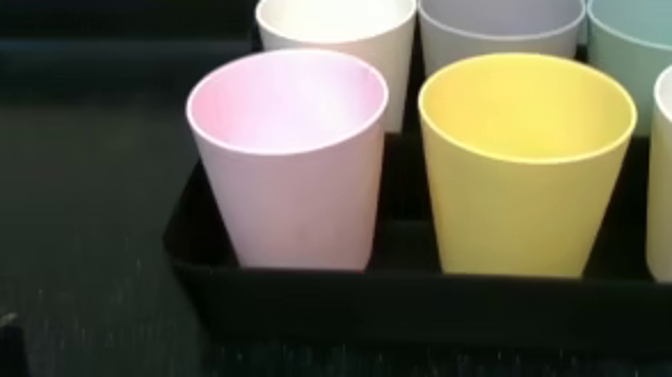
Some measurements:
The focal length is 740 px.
If I drew a straight line from point 282,62 to point 277,298, how long would it be in m? Return JSON. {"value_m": 0.091}
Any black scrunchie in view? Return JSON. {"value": false}
I'm wondering how far point 238,305 is from point 606,126. [m] Return JSON. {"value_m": 0.151}
At what distance from the camera does the tray at 542,307 appear in m? Return JSON. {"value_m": 0.261}
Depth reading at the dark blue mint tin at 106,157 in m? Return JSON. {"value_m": null}
